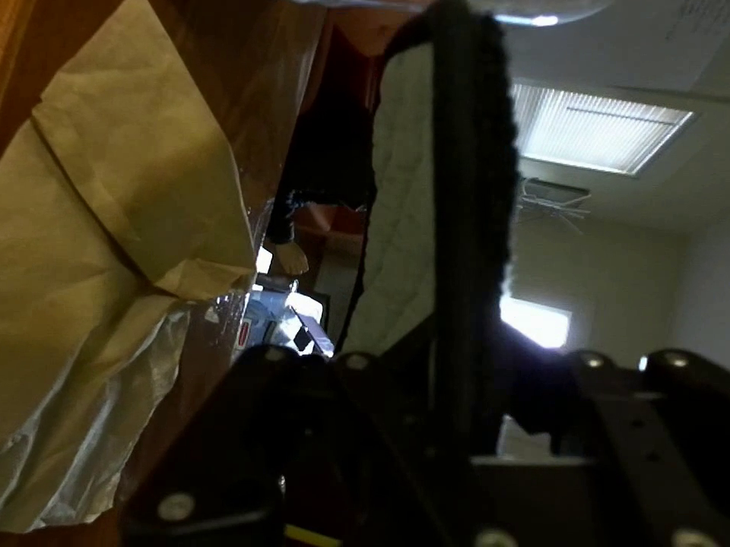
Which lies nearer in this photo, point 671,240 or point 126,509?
point 126,509

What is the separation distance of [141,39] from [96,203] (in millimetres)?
71

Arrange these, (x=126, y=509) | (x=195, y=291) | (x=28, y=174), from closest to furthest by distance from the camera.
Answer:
(x=126, y=509)
(x=28, y=174)
(x=195, y=291)

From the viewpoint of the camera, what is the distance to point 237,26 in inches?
12.08

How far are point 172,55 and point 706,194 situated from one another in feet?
10.315

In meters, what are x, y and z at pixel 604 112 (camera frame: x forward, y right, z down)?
(2.417, 1.022, -0.689)

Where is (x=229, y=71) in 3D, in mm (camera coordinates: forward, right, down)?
(310, -76, -113)

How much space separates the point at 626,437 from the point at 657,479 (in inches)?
0.46

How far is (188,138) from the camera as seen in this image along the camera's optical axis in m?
0.259

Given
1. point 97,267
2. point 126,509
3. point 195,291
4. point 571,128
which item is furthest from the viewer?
point 571,128

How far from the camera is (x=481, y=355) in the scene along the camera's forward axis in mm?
109

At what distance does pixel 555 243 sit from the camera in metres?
3.320

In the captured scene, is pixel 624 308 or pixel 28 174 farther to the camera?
pixel 624 308

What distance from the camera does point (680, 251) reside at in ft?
10.687

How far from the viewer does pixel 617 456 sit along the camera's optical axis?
0.088 metres

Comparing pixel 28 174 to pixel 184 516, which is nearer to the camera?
pixel 184 516

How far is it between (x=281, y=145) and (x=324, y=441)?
32.8 cm

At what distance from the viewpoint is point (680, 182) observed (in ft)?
9.079

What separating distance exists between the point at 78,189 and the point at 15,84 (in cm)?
4.4

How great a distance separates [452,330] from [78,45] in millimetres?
191

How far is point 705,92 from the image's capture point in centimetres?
220.8

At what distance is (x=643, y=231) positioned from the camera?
3284 mm

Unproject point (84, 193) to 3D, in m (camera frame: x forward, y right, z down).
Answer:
(0.223, -0.113, -0.032)
